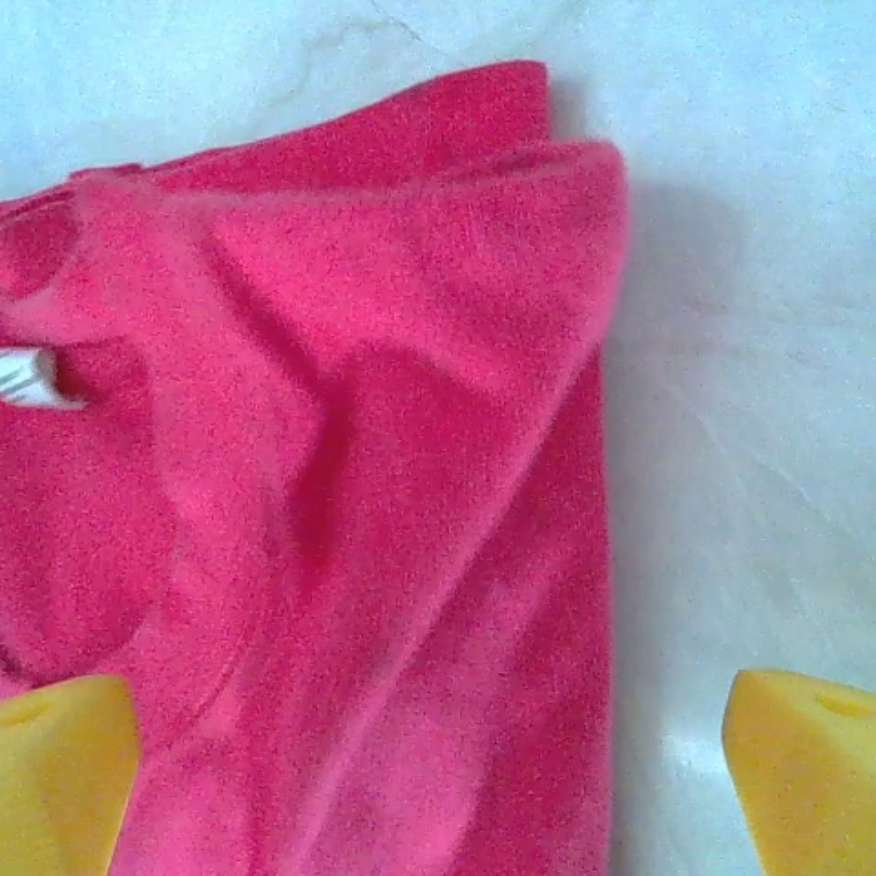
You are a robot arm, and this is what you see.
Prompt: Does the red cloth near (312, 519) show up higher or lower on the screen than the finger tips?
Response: Higher.

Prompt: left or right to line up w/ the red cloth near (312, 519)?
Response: Left.

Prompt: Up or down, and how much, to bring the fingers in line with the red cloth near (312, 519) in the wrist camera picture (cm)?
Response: Up: 0.7 cm.

